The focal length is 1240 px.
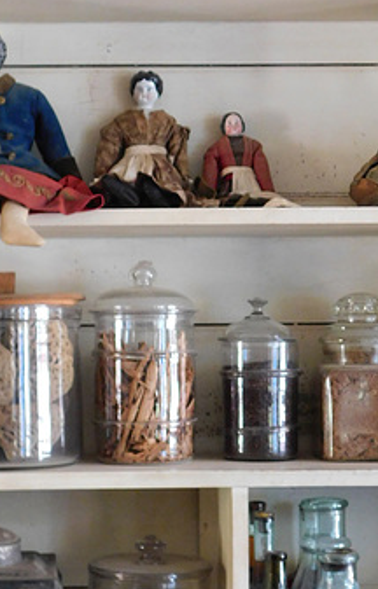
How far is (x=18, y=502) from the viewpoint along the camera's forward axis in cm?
170

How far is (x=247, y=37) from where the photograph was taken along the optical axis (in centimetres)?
171

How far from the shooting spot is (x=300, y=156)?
1.71 meters

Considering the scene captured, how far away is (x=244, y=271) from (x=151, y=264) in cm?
15

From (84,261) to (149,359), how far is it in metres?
0.23

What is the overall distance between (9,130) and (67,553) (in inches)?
22.7

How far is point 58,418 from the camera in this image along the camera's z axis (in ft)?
4.99

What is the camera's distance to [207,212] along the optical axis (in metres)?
1.48

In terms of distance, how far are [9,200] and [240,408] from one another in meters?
0.39

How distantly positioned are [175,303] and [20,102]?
332 millimetres

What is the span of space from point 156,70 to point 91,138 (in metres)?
0.13

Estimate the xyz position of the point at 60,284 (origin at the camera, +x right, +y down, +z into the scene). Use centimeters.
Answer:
(-18, -1, 171)

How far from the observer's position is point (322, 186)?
67.4 inches

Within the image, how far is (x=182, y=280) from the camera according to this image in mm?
1707

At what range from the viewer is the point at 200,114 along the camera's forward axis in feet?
5.62

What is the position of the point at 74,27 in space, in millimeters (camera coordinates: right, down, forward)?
(-158, -369, 1713)

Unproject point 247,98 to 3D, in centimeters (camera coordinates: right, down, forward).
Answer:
(8, -27, 172)

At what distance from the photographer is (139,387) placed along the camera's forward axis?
153 cm
